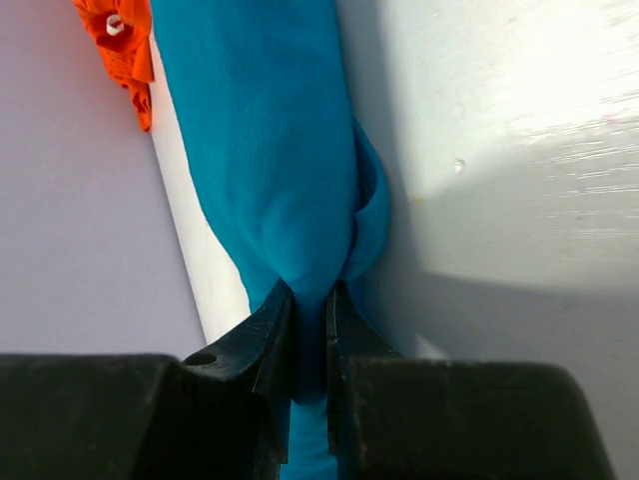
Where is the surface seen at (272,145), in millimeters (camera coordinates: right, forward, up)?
(-16, 114, 27)

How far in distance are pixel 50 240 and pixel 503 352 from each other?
0.59 metres

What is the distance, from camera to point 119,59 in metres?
0.47

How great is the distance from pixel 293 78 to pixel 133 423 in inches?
4.01

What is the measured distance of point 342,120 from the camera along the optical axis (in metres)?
0.12

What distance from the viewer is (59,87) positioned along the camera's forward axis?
520 mm

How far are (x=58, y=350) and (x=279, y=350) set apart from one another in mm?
575

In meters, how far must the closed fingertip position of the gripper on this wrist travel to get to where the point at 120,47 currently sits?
0.44

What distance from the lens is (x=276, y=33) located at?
11.1 centimetres

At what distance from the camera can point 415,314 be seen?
137mm

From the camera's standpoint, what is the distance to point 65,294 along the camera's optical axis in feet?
1.73

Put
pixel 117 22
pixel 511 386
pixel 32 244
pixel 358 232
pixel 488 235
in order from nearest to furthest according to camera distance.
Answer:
1. pixel 511 386
2. pixel 488 235
3. pixel 358 232
4. pixel 117 22
5. pixel 32 244

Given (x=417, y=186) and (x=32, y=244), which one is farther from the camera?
(x=32, y=244)

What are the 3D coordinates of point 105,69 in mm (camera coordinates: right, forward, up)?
(-313, 546, 237)

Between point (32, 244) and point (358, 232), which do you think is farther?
point (32, 244)

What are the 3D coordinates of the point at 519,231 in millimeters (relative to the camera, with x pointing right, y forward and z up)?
(46, 94, 2)

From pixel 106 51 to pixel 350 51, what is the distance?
0.48m

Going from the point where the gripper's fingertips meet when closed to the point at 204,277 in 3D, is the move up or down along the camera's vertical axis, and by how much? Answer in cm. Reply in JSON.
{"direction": "down", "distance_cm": 3.1}

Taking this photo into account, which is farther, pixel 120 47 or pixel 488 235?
pixel 120 47

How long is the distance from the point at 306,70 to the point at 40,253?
0.55 m

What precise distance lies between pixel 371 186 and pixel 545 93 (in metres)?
0.06

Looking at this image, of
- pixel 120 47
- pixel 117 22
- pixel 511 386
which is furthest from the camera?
pixel 120 47

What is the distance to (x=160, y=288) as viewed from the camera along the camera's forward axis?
23.08 inches

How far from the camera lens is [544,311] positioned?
0.09 metres

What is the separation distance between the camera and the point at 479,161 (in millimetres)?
98

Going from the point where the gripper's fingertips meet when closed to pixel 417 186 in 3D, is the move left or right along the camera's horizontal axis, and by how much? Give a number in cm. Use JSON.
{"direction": "right", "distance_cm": 3.3}

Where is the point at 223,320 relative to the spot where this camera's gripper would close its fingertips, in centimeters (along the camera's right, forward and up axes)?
(-11.6, 30.4, -7.7)
